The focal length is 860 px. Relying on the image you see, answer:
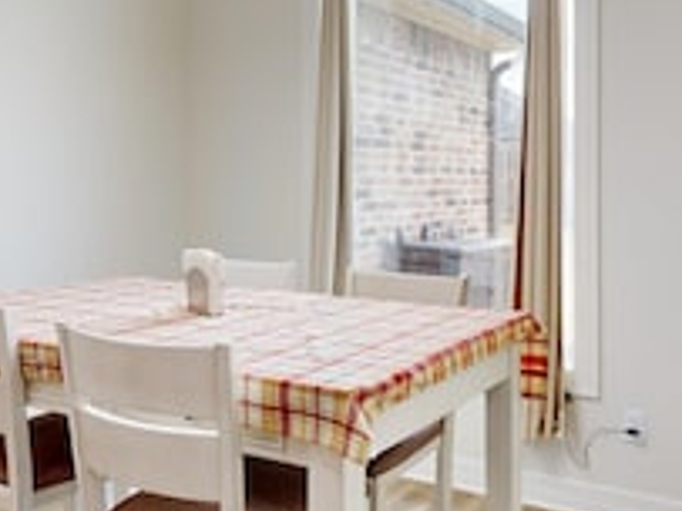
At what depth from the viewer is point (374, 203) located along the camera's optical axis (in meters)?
3.57

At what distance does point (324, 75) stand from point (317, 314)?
162 cm

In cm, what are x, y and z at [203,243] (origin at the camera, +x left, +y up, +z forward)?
(63, 5, 398)

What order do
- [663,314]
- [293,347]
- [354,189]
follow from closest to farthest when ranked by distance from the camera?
[293,347] < [663,314] < [354,189]

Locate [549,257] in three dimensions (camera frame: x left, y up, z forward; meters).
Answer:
(-0.72, -0.01, 2.95)

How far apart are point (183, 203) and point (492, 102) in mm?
1513

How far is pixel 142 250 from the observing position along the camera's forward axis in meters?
3.79

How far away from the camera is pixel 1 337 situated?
1.74 metres

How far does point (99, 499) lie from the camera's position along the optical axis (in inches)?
62.2

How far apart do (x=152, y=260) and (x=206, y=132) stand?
628mm

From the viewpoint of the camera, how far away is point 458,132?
11.2ft

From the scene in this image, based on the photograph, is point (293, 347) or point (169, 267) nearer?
point (293, 347)

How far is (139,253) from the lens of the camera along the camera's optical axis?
377 centimetres

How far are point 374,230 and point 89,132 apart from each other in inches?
48.3

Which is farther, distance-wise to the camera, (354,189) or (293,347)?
(354,189)

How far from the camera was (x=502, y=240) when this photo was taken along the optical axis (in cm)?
329

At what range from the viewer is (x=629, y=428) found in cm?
283

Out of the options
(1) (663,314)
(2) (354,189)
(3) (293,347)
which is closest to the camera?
(3) (293,347)

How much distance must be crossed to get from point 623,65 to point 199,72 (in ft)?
6.34

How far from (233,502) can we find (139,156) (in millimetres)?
2600

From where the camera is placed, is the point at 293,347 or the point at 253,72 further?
the point at 253,72

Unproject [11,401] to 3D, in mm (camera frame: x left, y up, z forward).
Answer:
(670, -302, 1760)

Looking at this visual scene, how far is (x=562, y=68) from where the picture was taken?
9.80ft
